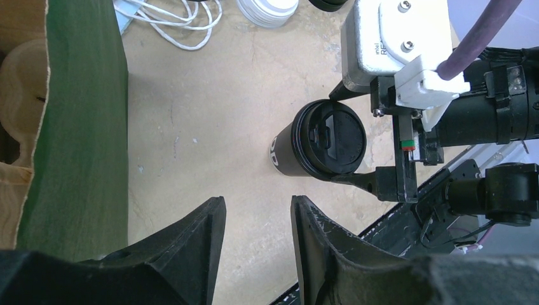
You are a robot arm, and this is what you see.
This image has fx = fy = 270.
Should a stitched panorama frame go on the right or left edge to reveal more space on the side of the gripper opposite the black lid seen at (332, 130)?

Left

Relative to the black lid, is a rightward gripper move in the camera view a move away from or toward it?

Toward

